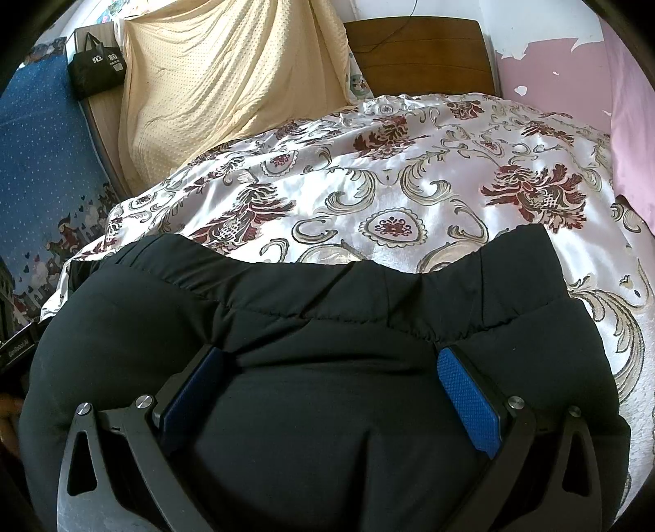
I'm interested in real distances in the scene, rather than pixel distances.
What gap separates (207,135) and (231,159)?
1.577ft

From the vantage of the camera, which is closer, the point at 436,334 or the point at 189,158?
the point at 436,334

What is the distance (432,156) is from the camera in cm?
31.5

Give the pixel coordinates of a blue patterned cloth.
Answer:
(41, 163)

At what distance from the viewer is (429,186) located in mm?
265

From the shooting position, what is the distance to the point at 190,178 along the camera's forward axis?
0.498m

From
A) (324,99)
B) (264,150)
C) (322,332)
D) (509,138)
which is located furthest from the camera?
(324,99)

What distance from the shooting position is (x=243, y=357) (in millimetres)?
122

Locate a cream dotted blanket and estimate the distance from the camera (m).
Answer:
[204, 82], 0.737 m

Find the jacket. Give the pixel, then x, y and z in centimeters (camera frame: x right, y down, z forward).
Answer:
(328, 318), at (0.0, 2.2, 13.1)

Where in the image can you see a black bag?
(95, 70)

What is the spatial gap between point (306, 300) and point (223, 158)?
54.8cm

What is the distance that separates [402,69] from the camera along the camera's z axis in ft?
2.888

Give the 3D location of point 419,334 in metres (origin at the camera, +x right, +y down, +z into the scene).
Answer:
(0.049, 0.031, 0.128)

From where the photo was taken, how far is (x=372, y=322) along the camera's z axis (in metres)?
0.127

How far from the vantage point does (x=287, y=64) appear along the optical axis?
2.425 feet

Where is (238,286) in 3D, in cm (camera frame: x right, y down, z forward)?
(-5.5, 0.6, 14.9)

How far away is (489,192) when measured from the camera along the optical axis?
9.57 inches

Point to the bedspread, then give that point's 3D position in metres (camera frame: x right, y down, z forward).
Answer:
[410, 183], at (0.097, -0.111, 0.276)

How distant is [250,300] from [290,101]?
3.308 feet

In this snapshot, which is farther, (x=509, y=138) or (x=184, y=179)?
(x=184, y=179)

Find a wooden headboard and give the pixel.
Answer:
[418, 53]

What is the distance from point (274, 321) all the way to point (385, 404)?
7.0cm
